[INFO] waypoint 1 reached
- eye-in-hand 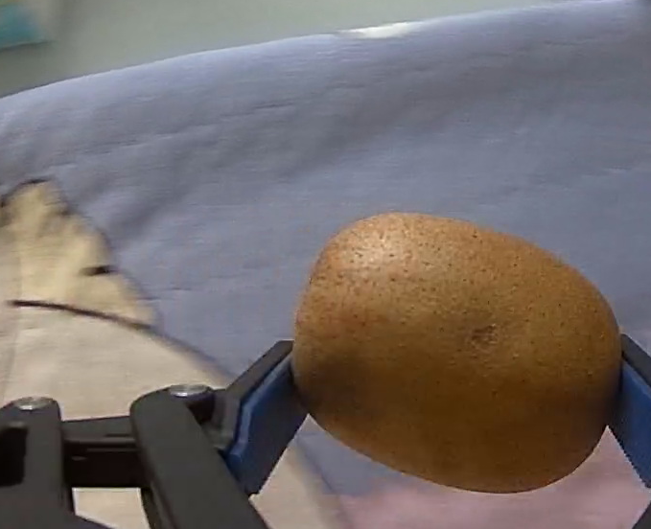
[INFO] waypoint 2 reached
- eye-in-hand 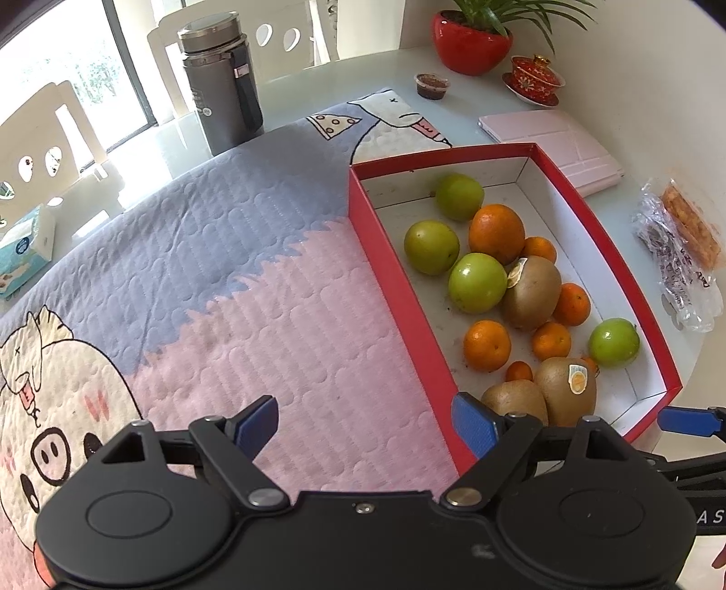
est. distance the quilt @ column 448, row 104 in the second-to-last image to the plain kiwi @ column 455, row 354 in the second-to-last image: 20.5 cm
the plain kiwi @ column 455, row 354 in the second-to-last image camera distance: 11.4 cm
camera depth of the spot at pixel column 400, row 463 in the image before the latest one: 12.7 cm
